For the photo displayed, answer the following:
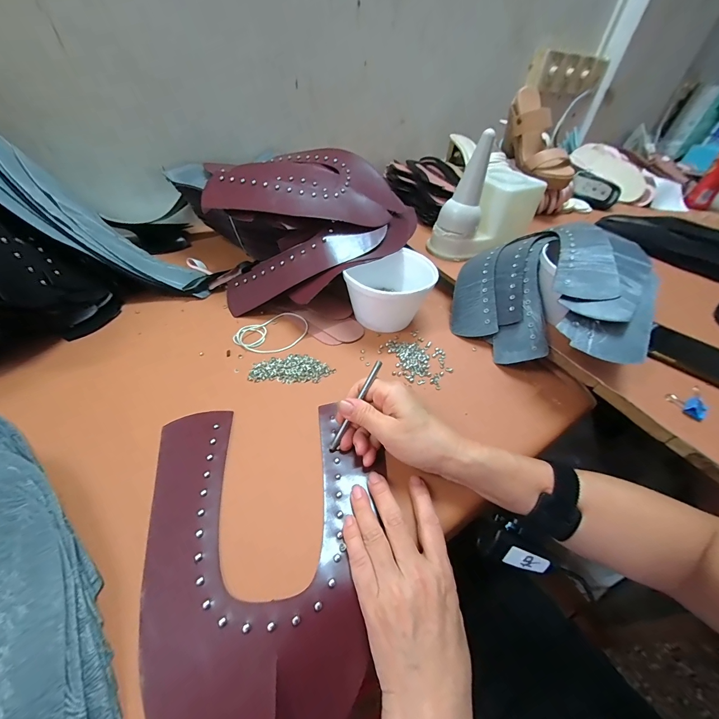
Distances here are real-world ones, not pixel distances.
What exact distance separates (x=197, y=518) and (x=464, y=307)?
416mm

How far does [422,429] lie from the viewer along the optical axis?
10.91 inches

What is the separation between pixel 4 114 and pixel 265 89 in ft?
1.241

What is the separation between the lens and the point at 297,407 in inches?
14.11

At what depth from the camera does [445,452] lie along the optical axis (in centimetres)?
27.2

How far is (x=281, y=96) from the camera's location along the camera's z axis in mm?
594

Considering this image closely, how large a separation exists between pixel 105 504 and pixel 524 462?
36.3cm

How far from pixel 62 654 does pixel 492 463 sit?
12.52 inches

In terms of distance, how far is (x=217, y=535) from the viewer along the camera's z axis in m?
0.261

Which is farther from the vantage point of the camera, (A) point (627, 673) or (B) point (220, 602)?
(A) point (627, 673)

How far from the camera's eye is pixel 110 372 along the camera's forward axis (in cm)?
36.3

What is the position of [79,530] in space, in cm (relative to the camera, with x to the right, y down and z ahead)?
(-22.5, 13.7, 25.5)

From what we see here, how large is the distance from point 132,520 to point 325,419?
0.185 meters

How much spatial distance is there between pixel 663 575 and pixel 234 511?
34.8 cm

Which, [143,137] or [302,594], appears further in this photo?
[143,137]

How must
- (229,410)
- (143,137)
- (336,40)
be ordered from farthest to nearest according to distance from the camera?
(336,40)
(143,137)
(229,410)

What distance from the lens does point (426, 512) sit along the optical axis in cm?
27.2

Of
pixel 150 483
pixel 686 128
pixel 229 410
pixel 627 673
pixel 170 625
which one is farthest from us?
pixel 686 128

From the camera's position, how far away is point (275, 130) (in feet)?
2.031

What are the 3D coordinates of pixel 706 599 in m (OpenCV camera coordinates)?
(0.254, 0.175, 0.231)

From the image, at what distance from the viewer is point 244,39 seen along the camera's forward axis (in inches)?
20.59

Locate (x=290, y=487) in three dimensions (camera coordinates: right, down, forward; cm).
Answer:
(-6.5, 12.1, 30.0)

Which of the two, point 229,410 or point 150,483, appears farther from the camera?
point 229,410
